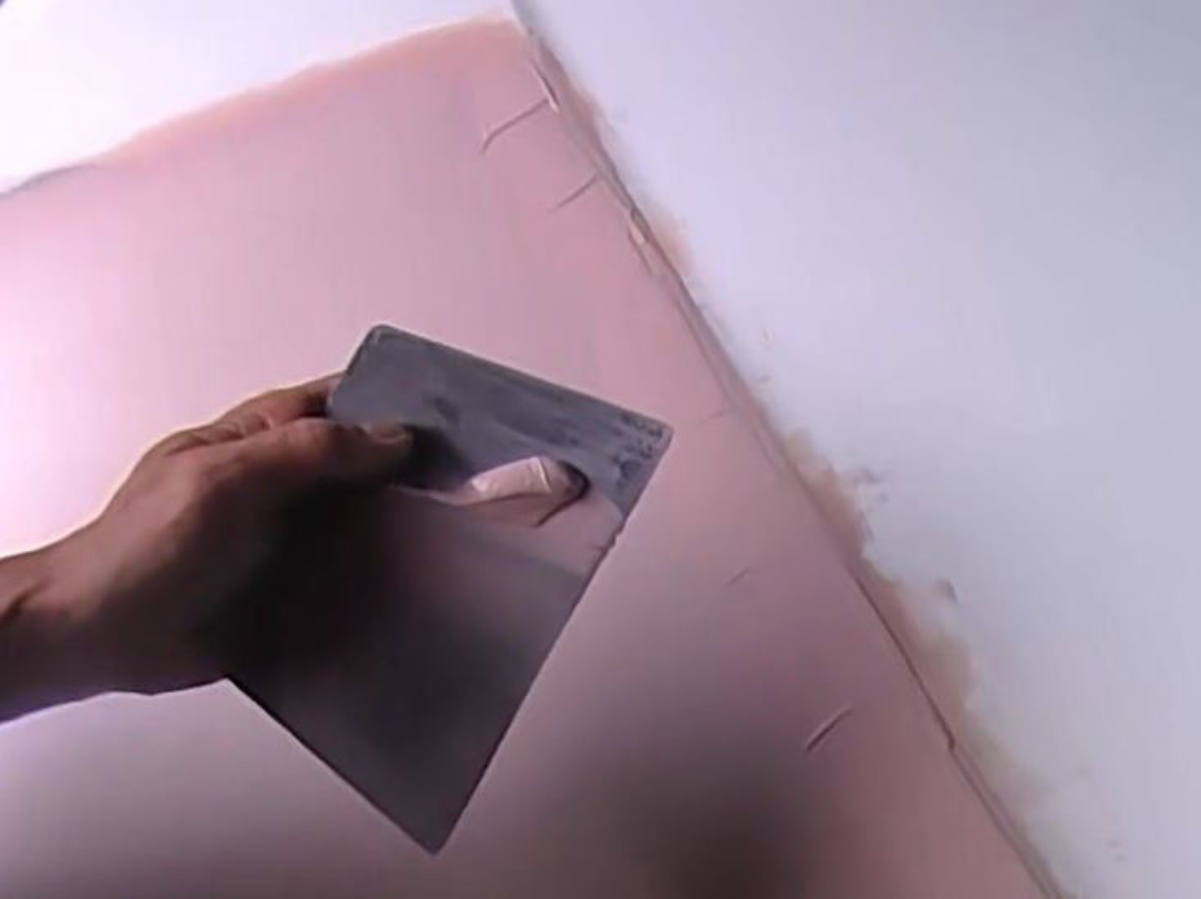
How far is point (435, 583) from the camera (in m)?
0.346
